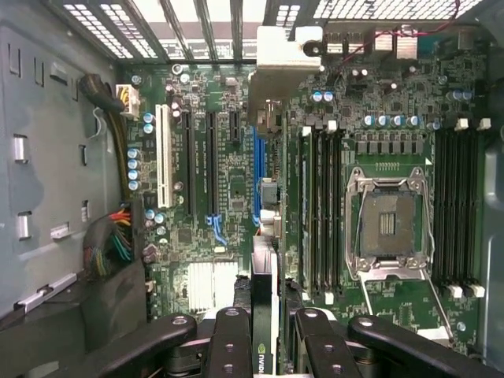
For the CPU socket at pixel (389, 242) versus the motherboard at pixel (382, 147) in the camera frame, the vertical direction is down.
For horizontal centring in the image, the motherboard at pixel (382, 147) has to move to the left.
